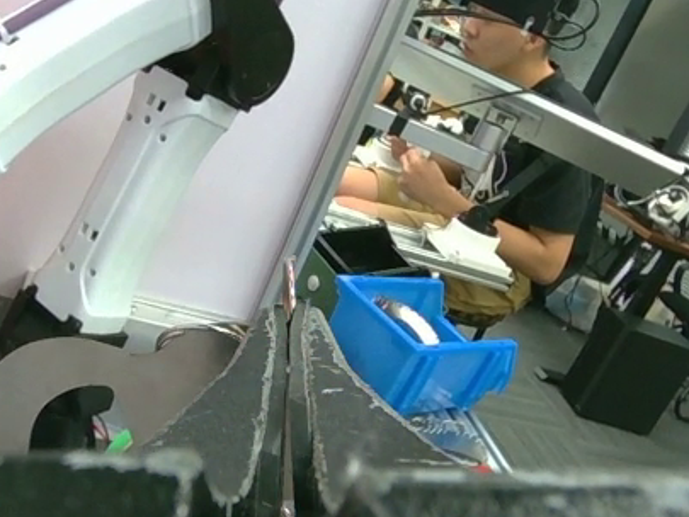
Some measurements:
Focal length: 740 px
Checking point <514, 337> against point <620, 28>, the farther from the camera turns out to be point <620, 28>.
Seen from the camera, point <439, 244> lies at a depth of 5.0 ft.
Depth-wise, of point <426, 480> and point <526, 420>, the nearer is point <426, 480>.
